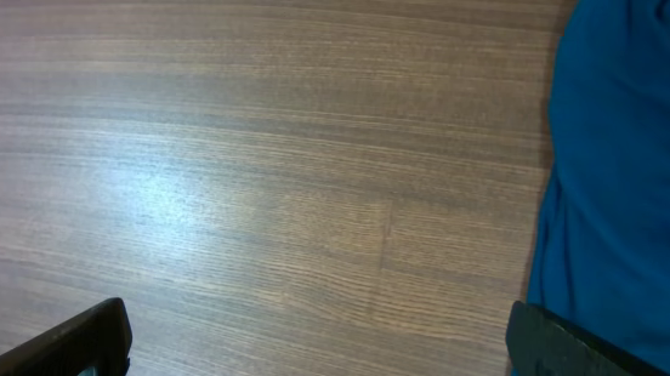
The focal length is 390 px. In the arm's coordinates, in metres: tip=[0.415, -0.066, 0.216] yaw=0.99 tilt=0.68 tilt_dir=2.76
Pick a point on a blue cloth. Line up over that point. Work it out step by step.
Blue cloth: at (626, 272)
Going straight down, the gripper lands at: (374, 284)
Offset right in the picture: about 0.168 m
Offset up in the picture: about 0.010 m
Picture right, in the arm's axes = (cos(yaw), sin(yaw)) = (cos(0.99), sin(0.99)) = (0.549, 0.836)
Picture up, in the arm's axes = (-sin(yaw), cos(yaw)) = (-0.836, 0.549)
Move = offset right * picture right + offset up * picture up = 0.168 * (0.549, 0.836) + 0.010 * (-0.836, 0.549) = (0.084, 0.146) m
Target = tip + move = (0.415, -0.066) + (0.084, 0.146) = (0.499, 0.080) m
Distance to move = sqrt(0.084^2 + 0.146^2) = 0.168 m
Already lined up (within 0.02 m)? 0.168 >= 0.02, so no
